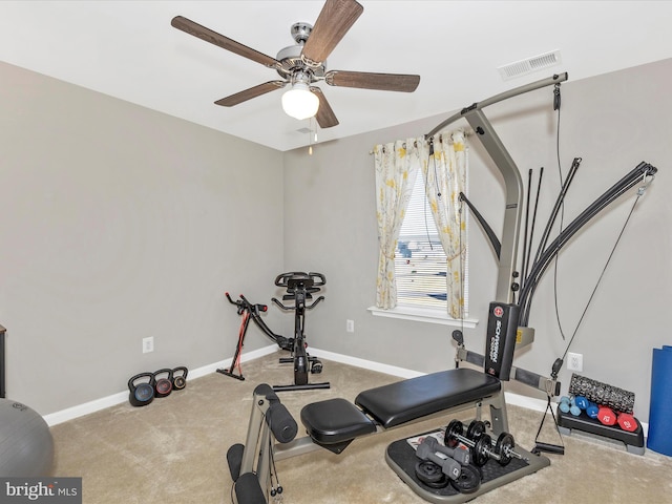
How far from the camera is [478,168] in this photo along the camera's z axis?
3080 millimetres

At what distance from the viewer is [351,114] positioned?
3275 mm

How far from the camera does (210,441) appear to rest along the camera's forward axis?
2320 millimetres

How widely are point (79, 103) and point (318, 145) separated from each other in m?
2.22

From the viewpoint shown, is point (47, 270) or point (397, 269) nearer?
point (47, 270)

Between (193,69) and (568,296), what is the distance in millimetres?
3150

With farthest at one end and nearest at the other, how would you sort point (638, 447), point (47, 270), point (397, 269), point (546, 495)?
point (397, 269) → point (47, 270) → point (638, 447) → point (546, 495)

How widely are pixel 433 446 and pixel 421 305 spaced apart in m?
1.64

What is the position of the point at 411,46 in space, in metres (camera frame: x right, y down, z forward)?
(0.46, -1.25, 2.20)

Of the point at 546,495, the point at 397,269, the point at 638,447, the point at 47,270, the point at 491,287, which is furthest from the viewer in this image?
the point at 397,269

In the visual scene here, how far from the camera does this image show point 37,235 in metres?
2.51

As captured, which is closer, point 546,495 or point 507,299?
point 546,495

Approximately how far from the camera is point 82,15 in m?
1.91

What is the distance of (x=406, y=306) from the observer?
11.6 feet

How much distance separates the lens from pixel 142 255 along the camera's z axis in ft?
10.2

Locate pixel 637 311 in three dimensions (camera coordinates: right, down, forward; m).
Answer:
(2.04, 0.40, 2.43)

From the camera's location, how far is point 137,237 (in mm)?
3061

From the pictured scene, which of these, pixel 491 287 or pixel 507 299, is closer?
pixel 507 299

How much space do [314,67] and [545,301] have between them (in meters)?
2.37

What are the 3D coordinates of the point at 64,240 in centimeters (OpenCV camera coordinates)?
(-199, -8, 263)

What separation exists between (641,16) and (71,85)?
144 inches

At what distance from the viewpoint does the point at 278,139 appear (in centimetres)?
397

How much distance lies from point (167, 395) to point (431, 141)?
9.91ft
